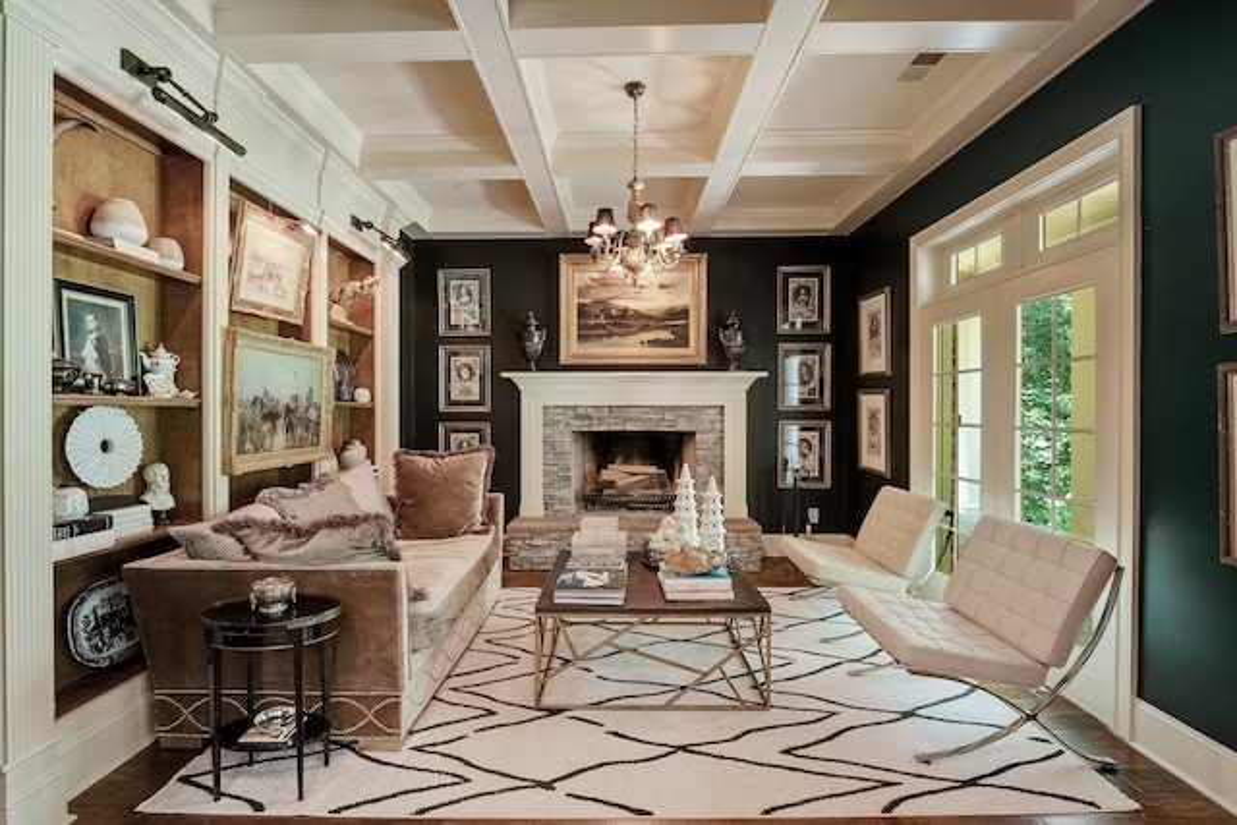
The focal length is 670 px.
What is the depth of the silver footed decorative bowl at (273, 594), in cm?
242.4
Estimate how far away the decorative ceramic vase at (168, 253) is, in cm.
298.4
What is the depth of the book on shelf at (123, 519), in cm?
274.2
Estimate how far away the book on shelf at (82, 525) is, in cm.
244.3
